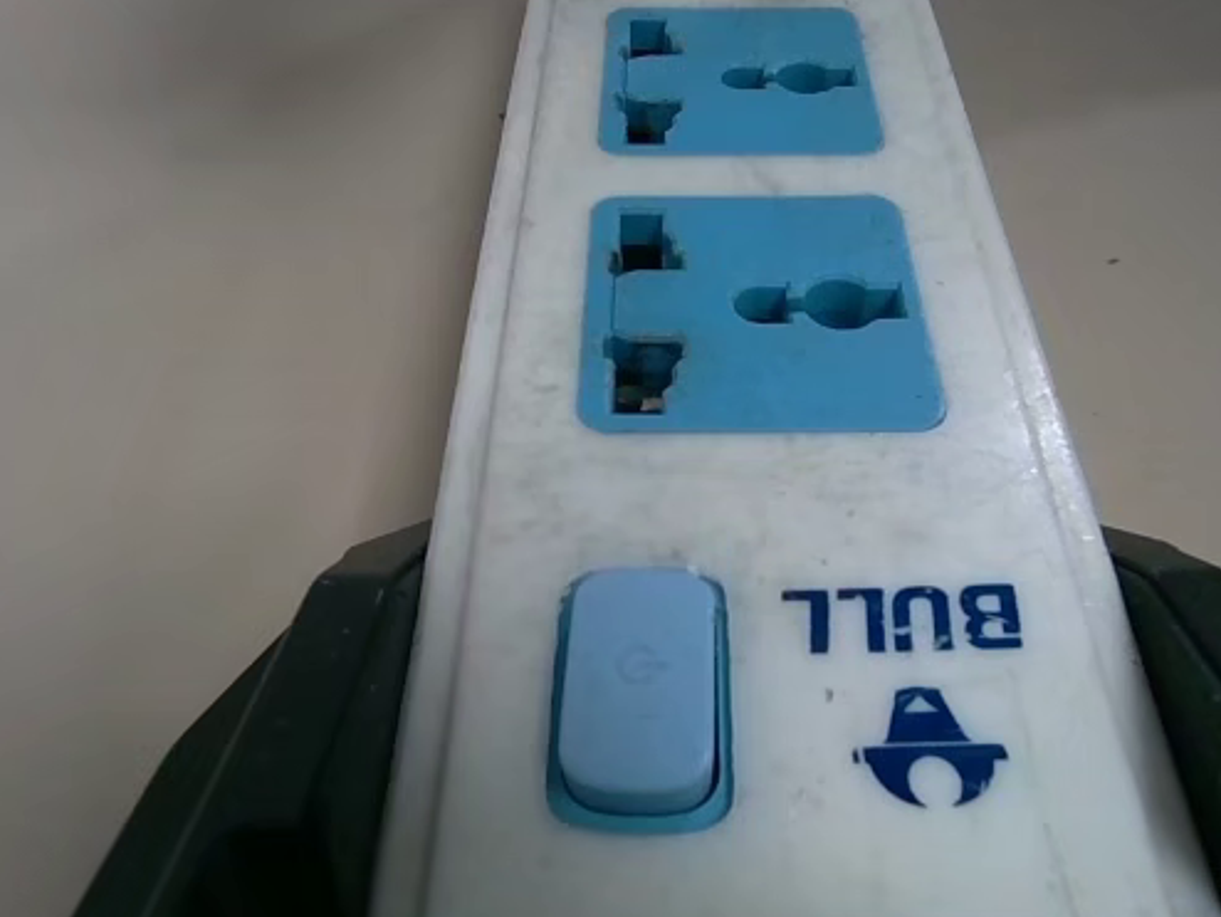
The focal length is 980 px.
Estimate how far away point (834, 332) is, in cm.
9.2
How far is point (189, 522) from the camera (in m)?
0.115
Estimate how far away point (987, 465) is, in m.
0.082
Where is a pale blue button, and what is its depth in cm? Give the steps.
Position in the image: (638, 698)
Edges: (637, 569), (637, 814)
Span in pixels = 814 - 569 = 245 px
True span: about 1.7 cm
Distance = focal length * true span / span in pixels = 980 * 1.7 / 245 = 6.8 cm
